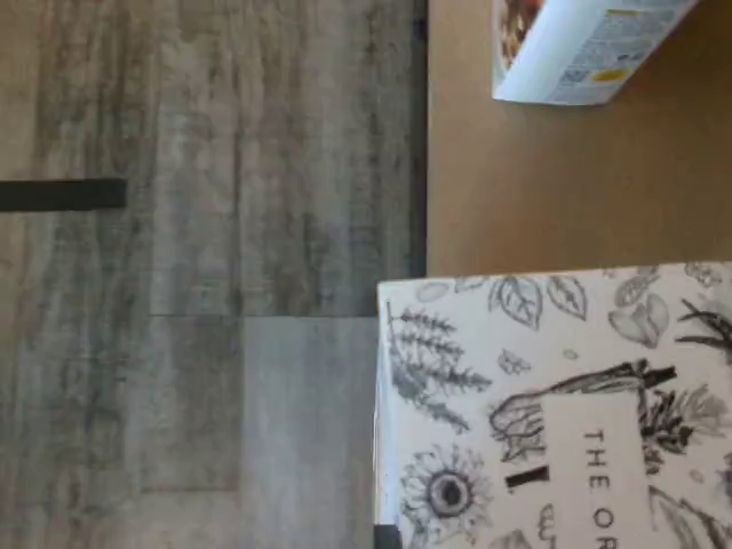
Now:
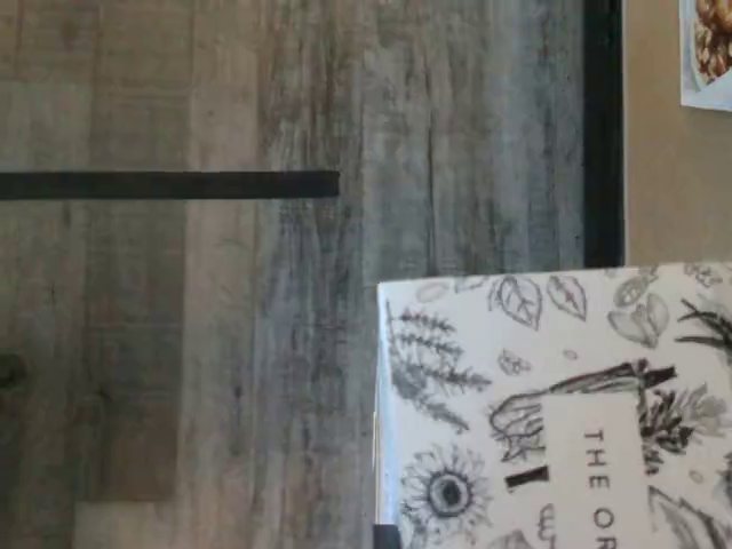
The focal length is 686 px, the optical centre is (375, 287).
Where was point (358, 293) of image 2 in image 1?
[144, 321]
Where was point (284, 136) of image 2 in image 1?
[65, 140]
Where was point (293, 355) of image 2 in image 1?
[63, 395]
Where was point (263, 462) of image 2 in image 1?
[20, 525]
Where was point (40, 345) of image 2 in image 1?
out of view
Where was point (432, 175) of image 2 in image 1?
[239, 185]
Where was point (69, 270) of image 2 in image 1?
out of view
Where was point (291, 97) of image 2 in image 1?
[75, 97]
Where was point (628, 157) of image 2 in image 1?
[431, 157]
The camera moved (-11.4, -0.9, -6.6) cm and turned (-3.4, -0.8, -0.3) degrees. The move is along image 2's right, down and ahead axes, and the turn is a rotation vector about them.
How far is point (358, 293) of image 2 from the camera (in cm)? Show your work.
Match in image 1: (144, 321)
Lens distortion: small
Without the rotation = (144, 321) rotated by (3.4, 0.8, 0.3) degrees = (155, 279)
Disparity in x = 155 - 358 = -203 px
Pixels from centre = 155 - 375 = -220 px
Depth = (focal length * move right - pixels from centre * move ahead) / disparity = (686 * (-11.4) - (-220) * (-6.6)) / (-203) = (-7820.4 - 1452) / (-203) = -9272.4 / (-203) = 45.7 cm
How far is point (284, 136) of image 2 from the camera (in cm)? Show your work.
Match in image 1: (65, 140)
Lens distortion: small
Without the rotation = (65, 140) rotated by (3.4, 0.8, 0.3) degrees = (73, 96)
Disparity in x = 73 - 284 = -211 px
Pixels from centre = 73 - 375 = -302 px
Depth = (focal length * move right - pixels from centre * move ahead) / disparity = (686 * (-11.4) - (-302) * (-6.6)) / (-211) = (-7820.4 - 1993.2) / (-211) = -9813.6 / (-211) = 46.5 cm
